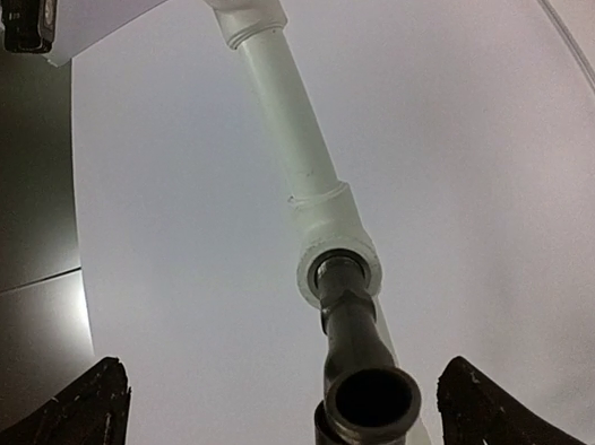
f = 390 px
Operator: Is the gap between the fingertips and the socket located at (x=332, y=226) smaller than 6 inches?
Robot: yes
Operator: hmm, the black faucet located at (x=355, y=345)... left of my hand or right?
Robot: right
